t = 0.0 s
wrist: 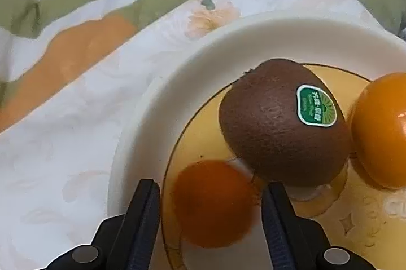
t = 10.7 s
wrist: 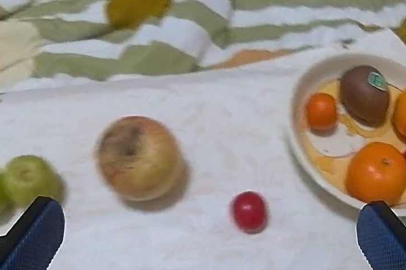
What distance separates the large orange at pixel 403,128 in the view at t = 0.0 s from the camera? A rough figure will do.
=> 137 millimetres
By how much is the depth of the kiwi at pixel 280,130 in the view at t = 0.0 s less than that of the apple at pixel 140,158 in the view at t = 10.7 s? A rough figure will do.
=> 126 millimetres
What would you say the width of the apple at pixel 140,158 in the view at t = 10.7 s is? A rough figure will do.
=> 68 millimetres
